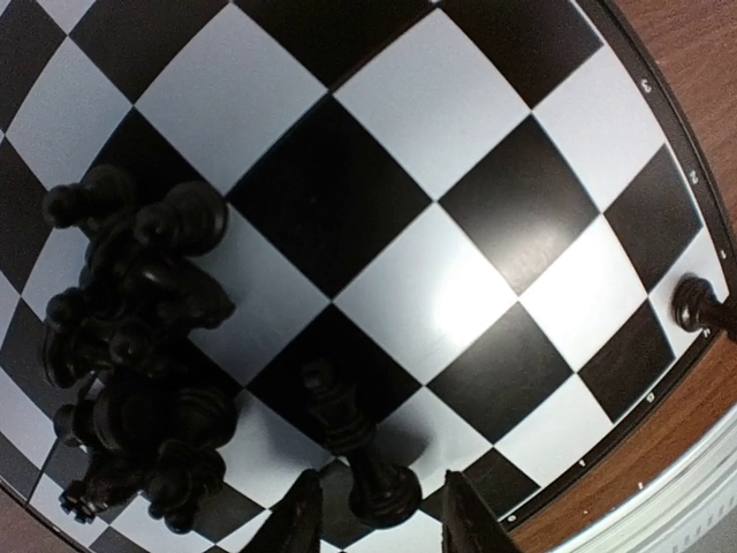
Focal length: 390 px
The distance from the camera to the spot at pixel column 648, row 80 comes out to 8 centimeters.
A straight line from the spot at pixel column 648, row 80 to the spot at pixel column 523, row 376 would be 9 centimeters long.
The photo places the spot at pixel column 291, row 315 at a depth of 9 centimeters.
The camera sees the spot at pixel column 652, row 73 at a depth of 8 centimeters.
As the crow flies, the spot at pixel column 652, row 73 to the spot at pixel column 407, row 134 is 7 centimeters.
